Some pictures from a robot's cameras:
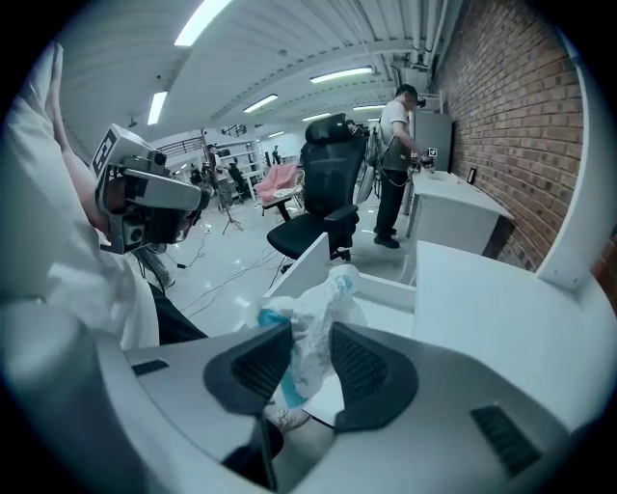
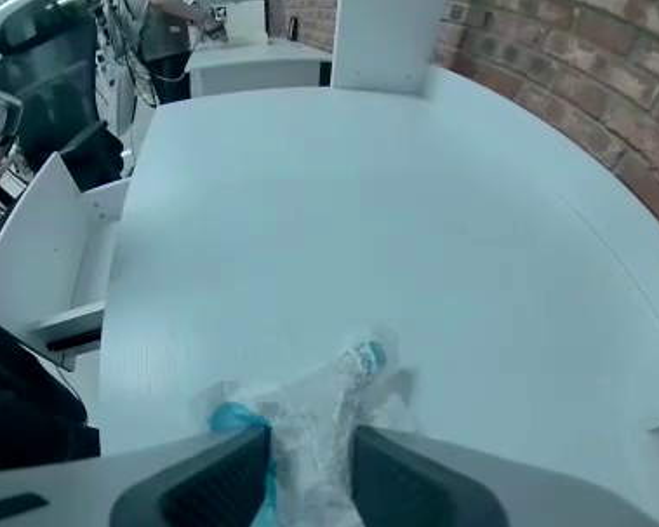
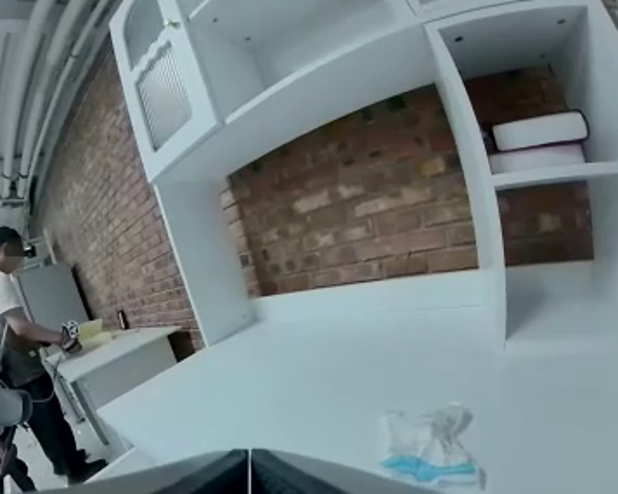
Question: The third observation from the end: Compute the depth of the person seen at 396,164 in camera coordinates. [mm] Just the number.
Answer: 1035

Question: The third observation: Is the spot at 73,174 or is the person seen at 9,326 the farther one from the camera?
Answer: spot at 73,174

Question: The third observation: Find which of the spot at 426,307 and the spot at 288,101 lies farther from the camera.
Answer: spot at 426,307

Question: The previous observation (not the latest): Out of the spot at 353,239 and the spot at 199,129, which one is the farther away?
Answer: spot at 199,129

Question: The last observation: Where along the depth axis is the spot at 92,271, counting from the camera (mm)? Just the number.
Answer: 1705

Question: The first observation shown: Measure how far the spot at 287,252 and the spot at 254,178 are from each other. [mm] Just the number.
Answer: 4135

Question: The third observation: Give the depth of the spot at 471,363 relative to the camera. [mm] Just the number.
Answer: 350

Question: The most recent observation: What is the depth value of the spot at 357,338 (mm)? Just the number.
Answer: 535

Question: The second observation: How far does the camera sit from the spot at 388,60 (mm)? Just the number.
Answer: 512

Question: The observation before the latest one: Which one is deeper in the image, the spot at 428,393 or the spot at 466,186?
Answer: spot at 466,186

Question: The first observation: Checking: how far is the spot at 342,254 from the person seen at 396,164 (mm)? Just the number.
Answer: 933

